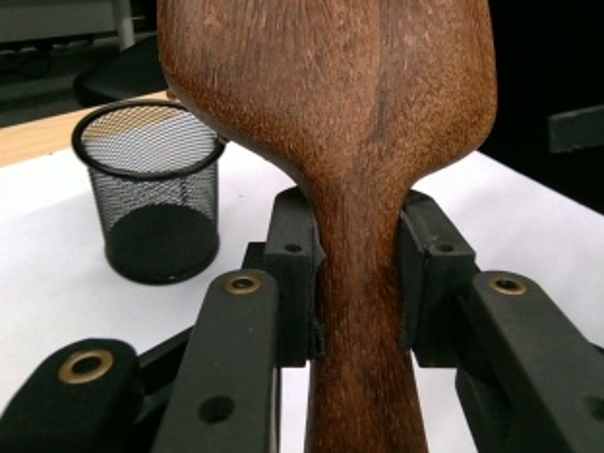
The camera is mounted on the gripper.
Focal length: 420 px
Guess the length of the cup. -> approximately 12.7 cm
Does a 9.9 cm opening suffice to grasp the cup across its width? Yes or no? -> yes
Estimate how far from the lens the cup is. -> approximately 28.8 cm
